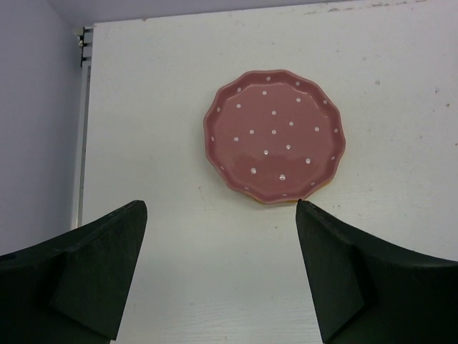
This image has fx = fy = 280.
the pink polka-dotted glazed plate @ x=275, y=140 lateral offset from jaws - right 6.9 cm
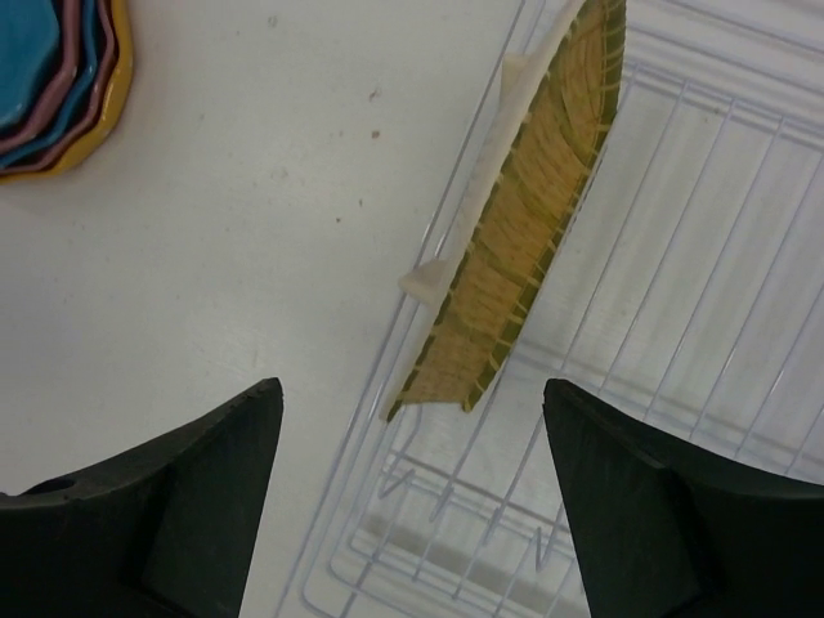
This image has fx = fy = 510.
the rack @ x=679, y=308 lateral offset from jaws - right 17.4 cm
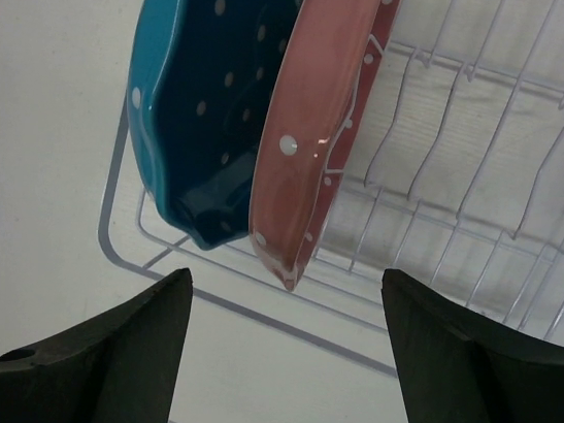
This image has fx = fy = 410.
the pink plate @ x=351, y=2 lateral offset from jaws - right 2.1 cm
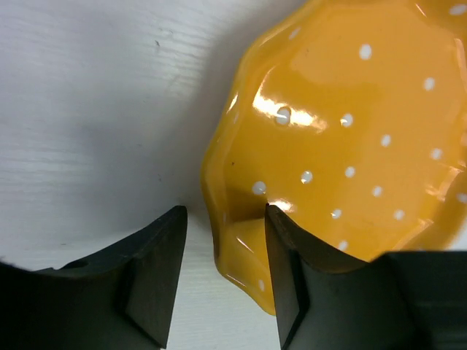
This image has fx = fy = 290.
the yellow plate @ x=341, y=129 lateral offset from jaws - right 6.1 cm
